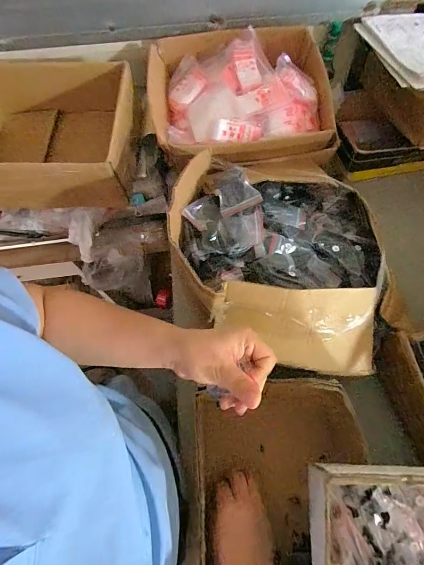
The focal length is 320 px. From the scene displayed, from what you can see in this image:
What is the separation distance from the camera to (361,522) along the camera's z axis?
0.370 m

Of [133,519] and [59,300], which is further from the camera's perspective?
[59,300]

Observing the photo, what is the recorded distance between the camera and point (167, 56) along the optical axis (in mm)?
603

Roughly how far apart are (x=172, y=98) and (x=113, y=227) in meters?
0.315

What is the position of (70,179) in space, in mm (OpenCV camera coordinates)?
(-232, -179, 527)

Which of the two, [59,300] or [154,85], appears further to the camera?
[154,85]

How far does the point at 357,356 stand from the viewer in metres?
0.459

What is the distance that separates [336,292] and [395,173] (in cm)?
46.0

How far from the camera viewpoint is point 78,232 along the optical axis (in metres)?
0.681

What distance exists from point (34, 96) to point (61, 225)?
0.273 meters

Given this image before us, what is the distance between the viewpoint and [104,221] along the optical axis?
72.6 centimetres

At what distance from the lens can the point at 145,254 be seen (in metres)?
0.783

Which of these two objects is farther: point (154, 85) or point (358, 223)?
point (154, 85)

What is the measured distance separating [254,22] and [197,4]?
11.7cm

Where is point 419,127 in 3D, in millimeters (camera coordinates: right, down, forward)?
(405, -307, 563)

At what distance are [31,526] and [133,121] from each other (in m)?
0.590

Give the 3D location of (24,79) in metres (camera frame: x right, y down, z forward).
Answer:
(-0.377, -0.416, 0.617)

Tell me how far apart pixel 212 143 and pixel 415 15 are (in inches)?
20.55

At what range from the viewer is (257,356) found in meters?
0.356

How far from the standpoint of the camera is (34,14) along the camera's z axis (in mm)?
565

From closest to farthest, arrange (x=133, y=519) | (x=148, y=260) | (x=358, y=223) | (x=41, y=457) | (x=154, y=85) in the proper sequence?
(x=41, y=457) → (x=133, y=519) → (x=358, y=223) → (x=154, y=85) → (x=148, y=260)

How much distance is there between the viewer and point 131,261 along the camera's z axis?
78.7cm

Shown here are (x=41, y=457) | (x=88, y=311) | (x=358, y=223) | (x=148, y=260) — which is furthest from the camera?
(x=148, y=260)
